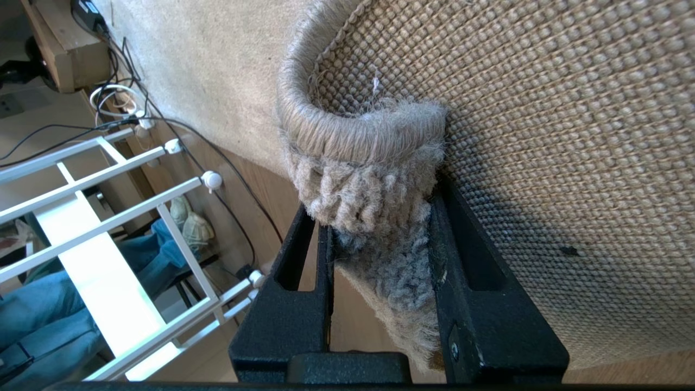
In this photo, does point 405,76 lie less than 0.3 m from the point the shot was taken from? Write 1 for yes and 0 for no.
1
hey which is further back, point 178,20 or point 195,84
point 195,84
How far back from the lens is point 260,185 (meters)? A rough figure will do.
0.75 m
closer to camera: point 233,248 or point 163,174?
point 233,248
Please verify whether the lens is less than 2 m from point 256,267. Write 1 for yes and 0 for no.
1
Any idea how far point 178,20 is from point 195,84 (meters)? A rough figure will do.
0.13 m
